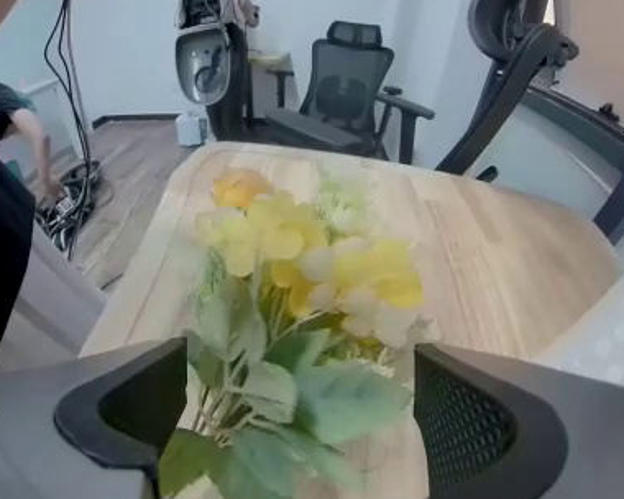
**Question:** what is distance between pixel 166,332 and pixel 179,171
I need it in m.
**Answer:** Approx. 0.232 m

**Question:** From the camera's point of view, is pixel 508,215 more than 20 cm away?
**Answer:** Yes

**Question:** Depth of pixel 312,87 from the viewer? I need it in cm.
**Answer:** Approx. 138.5 cm

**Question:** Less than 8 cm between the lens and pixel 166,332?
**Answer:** No

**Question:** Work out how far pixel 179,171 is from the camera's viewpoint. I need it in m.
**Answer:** Approx. 0.305 m

